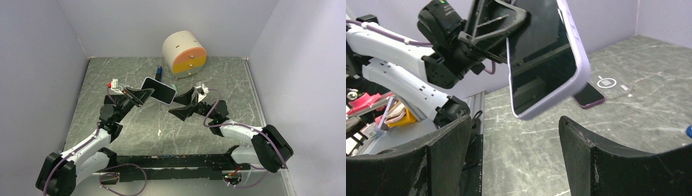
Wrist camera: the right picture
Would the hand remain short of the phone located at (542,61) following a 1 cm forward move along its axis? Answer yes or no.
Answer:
Yes.
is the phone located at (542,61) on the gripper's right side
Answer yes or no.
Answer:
Yes.
